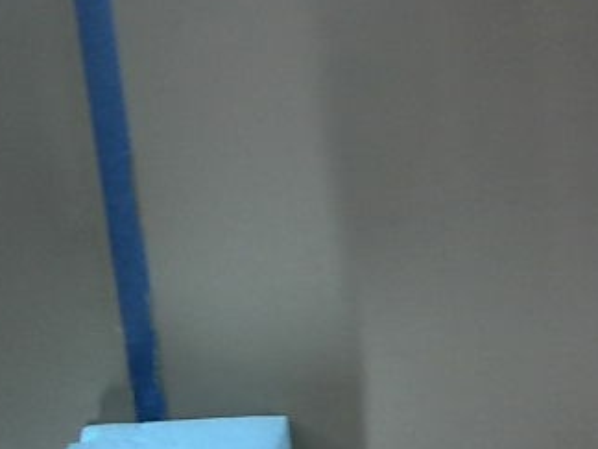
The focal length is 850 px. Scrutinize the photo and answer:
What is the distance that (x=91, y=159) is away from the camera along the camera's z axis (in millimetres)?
266

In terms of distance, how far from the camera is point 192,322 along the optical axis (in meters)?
0.273

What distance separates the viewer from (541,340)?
26.6 cm

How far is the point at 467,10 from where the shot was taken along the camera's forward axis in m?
0.252

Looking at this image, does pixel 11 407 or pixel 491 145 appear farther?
pixel 11 407

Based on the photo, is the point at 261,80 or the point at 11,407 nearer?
the point at 261,80

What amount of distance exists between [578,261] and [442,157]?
0.172ft

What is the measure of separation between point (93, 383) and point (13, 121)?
8.8cm

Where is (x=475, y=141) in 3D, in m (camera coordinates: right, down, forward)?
(0.053, -0.025, 0.258)

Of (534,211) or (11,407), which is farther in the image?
(11,407)

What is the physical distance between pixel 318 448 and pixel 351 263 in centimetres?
6.3

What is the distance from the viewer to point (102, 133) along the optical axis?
0.869 ft

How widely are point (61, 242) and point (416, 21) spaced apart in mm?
129

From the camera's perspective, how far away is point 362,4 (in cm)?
25.4

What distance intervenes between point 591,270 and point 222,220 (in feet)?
0.374

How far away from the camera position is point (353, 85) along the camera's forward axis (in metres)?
0.258

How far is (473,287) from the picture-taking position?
0.868 ft

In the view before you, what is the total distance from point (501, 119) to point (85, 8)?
129 millimetres

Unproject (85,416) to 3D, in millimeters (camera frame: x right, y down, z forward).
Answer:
(-71, 64, 280)

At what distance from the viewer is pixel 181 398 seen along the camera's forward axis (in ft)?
0.910

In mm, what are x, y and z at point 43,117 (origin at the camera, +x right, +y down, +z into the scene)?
(-80, -33, 266)
